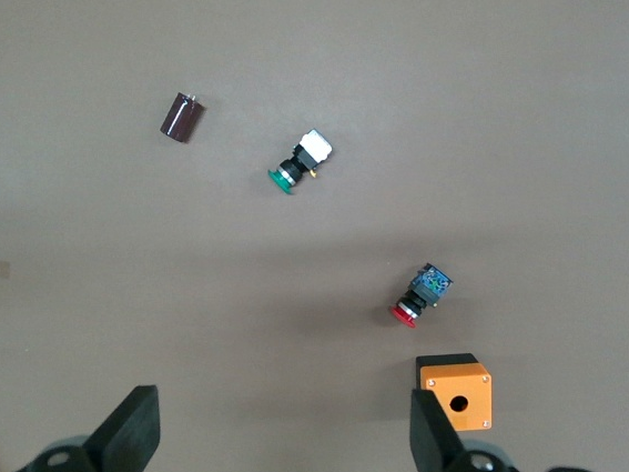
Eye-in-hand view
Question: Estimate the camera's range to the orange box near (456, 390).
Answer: Around 50.3 cm

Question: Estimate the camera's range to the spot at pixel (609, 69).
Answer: Around 50.4 cm

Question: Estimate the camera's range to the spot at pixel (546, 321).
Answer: Around 55.1 cm

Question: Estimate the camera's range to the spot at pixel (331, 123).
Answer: Around 52.2 cm

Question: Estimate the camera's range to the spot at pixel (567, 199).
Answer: Around 52.7 cm

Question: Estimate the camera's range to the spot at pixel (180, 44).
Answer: Around 51.3 cm

